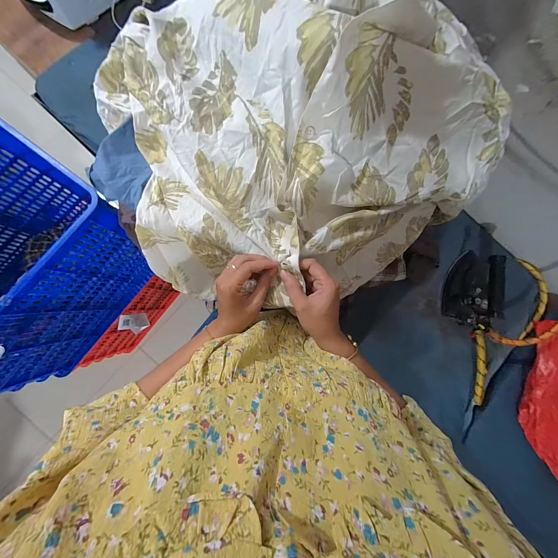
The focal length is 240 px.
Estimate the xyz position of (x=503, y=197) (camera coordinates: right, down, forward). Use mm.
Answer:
(587, -212, 631)

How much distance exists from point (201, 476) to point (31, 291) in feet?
1.899

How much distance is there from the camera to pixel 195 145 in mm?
321

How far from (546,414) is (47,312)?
4.278 feet

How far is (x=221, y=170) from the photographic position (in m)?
0.334

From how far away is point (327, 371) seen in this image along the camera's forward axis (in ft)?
0.919

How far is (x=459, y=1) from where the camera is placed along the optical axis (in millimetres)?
417

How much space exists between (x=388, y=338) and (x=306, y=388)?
1.619ft

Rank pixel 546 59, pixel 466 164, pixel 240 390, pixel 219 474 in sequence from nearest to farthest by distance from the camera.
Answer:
pixel 219 474
pixel 240 390
pixel 466 164
pixel 546 59

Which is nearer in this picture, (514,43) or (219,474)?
(219,474)

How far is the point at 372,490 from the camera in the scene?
179mm

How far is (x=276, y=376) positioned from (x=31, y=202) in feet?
3.449

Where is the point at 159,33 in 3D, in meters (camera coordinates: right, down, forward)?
(-0.144, -0.296, 0.292)

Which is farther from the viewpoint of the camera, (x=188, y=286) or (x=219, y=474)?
(x=188, y=286)

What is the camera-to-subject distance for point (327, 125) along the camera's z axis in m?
0.291

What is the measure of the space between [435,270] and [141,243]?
0.718 meters

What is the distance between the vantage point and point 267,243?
341 millimetres

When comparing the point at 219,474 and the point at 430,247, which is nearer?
the point at 219,474

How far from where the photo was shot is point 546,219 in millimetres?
598

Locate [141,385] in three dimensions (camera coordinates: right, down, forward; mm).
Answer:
(-185, 143, 326)

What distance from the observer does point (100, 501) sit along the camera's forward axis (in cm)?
16.1

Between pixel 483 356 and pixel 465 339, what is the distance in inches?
2.38

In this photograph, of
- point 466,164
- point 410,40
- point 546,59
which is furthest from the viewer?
point 546,59
